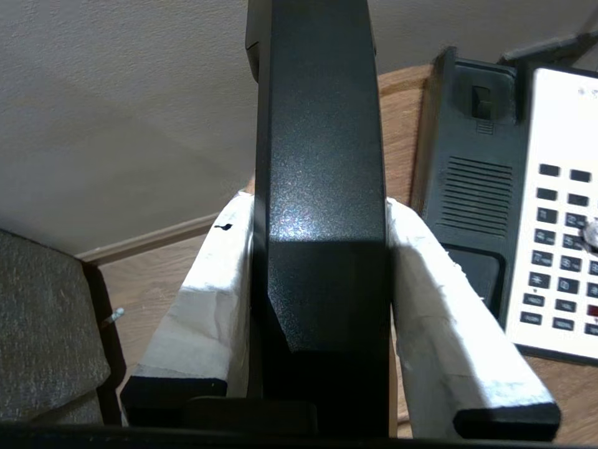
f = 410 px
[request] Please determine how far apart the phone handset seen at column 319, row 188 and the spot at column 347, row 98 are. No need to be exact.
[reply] 3 cm
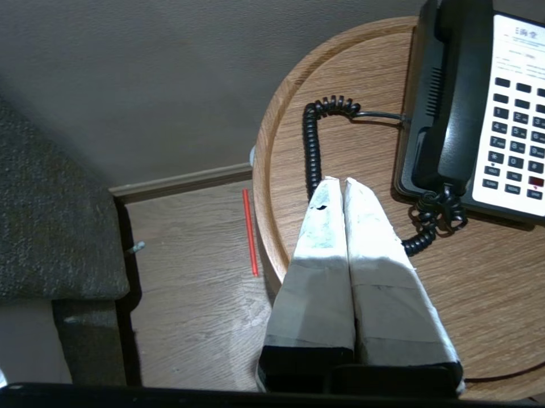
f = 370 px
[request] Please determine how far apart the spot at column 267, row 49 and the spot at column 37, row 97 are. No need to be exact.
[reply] 34 cm
